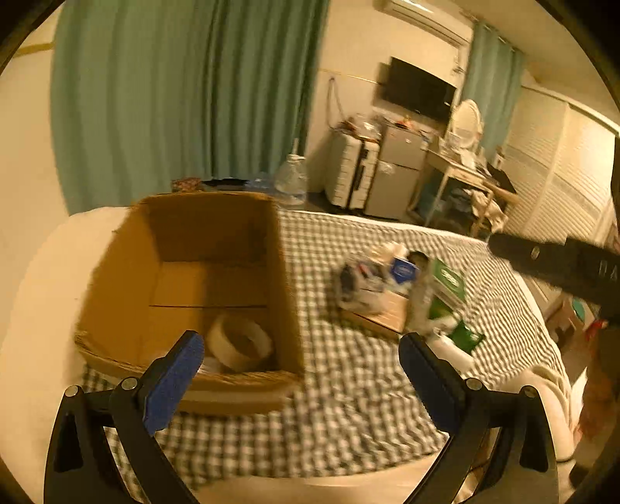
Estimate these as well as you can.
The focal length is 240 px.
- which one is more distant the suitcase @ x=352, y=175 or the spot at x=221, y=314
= suitcase @ x=352, y=175
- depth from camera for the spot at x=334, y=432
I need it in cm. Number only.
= 22.4
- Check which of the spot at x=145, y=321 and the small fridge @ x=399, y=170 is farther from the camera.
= small fridge @ x=399, y=170
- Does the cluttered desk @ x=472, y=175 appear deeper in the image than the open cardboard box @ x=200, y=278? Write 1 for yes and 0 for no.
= 1
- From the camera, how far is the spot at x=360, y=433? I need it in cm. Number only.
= 22.5
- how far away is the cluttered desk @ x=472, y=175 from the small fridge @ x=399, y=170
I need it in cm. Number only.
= 71.2
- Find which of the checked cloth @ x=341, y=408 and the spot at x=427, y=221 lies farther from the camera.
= spot at x=427, y=221
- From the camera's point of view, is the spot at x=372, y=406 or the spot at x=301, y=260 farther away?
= spot at x=301, y=260
